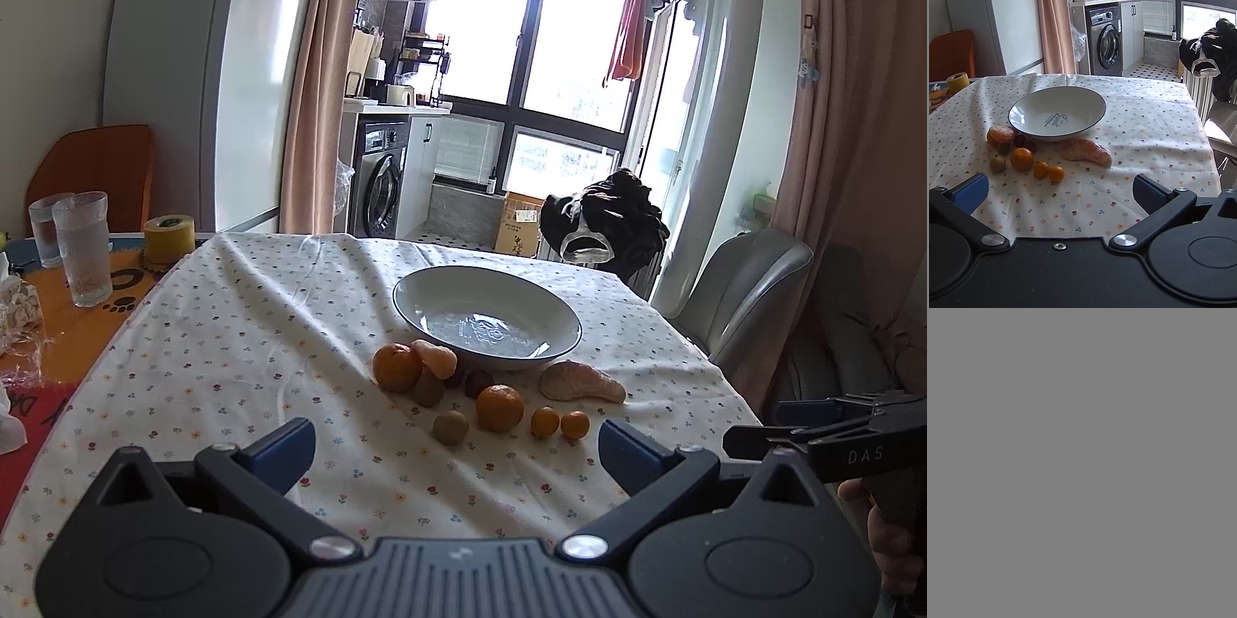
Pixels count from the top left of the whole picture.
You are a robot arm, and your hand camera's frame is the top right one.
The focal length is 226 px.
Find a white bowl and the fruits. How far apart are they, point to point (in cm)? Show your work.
White bowl: at (1057, 115), depth ≈ 51.6 cm
Fruits: at (1023, 158), depth ≈ 36.9 cm
Difference across the image ≈ 9.5 cm
Depth difference = 51.6 − 36.9 = 14.7 cm
Total distance = √(difference across the image² + depth difference²) = √(9.5² + 14.7²) = 17.5 cm
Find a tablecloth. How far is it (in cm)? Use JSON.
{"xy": [1143, 115], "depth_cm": 48.0}
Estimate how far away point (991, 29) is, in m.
1.155
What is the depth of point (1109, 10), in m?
1.912
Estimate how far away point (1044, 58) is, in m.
1.479
